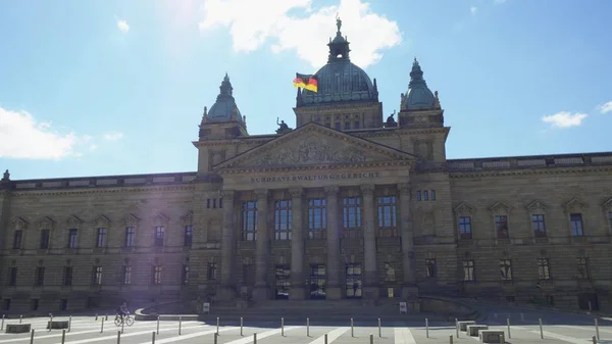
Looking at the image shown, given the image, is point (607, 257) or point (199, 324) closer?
point (199, 324)

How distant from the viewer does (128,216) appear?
212 feet

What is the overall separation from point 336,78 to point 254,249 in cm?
2839

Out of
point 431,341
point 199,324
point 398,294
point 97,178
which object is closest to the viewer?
point 431,341

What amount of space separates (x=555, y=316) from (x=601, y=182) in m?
21.8

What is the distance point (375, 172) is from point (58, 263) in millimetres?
40773

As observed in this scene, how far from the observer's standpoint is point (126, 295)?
61.8 meters

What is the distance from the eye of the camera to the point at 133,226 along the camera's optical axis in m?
64.6

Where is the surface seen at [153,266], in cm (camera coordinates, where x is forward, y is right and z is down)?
(6288, -1821, 1133)

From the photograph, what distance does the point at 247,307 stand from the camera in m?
50.0

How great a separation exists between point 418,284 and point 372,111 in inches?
985

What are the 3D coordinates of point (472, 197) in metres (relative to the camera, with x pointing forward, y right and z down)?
(57.72, 18.28, 2.80)

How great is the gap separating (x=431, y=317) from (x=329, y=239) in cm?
1519

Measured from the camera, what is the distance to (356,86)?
72188mm

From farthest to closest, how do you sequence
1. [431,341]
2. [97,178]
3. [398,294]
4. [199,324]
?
[97,178]
[398,294]
[199,324]
[431,341]

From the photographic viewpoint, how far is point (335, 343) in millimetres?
24594

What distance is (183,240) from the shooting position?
6291 centimetres

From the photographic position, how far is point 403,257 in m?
52.9

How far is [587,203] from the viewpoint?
5550 cm

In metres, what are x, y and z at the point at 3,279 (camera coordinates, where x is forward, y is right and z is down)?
(65.88, -37.84, 13.40)

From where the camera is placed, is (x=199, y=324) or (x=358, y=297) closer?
(x=199, y=324)

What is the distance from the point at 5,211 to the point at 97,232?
13.1m

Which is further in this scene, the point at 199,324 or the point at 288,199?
the point at 288,199
